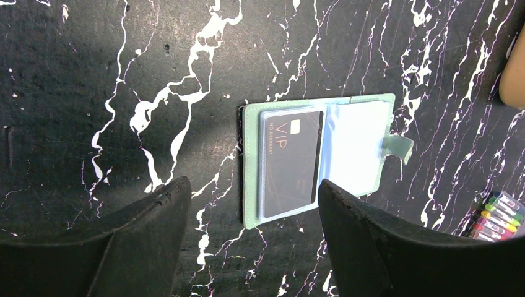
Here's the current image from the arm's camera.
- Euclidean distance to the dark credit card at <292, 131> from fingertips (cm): 7.3
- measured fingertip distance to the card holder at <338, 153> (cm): 11.8
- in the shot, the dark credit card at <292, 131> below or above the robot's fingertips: above
